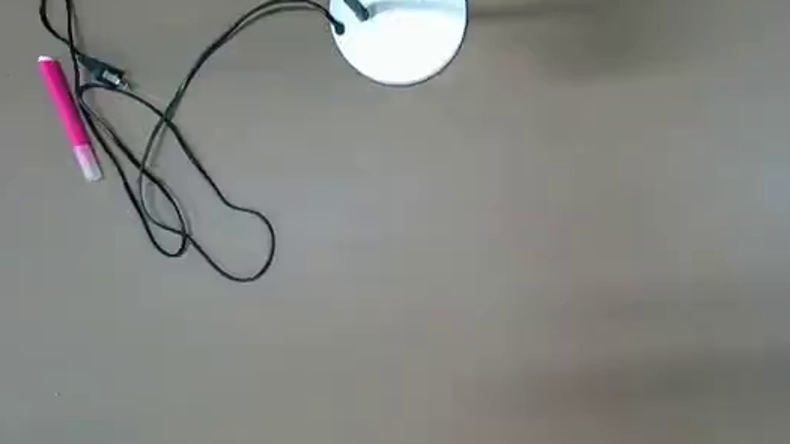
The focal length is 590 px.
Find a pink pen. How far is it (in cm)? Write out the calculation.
Location: (56, 83)
Endpoints: (46, 58), (95, 181)
Apparent span = sqrt((95 - 46)^2 + (181 - 58)^2) = 132 px
Physical span ≈ 13.3 cm
Distance from the camera = focal length * physical span / apparent span = 590 * 13.3 / 132 = 59.4 cm
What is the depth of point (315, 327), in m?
0.631
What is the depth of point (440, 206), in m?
0.615
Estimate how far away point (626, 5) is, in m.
0.590
